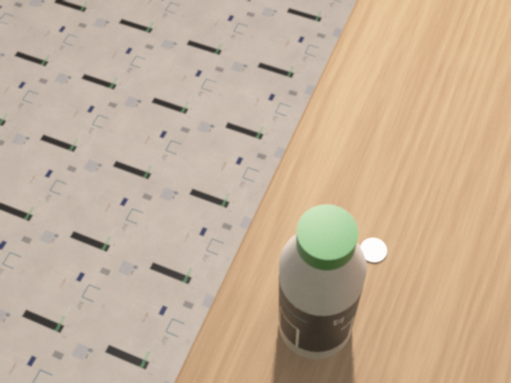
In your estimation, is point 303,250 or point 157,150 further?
point 157,150

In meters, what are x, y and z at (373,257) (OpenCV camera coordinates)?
(0.079, 0.044, 0.489)

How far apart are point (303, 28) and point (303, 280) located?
1201mm

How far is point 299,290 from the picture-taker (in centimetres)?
37.5

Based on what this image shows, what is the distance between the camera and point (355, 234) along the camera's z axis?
1.151 ft

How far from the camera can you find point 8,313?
1.213 metres

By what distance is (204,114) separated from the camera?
140.4cm

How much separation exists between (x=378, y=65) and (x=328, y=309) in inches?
10.15

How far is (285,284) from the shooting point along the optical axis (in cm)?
38.2

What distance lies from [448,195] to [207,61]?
1018mm

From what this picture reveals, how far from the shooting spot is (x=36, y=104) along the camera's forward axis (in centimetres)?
142.6

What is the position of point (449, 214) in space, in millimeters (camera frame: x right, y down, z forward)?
(135, 16, 505)

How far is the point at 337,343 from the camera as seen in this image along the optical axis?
0.439 meters

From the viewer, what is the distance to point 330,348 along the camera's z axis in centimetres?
44.1

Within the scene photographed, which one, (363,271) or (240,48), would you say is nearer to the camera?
(363,271)

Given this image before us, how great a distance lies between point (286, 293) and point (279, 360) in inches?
3.41

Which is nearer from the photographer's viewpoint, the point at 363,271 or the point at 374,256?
the point at 363,271
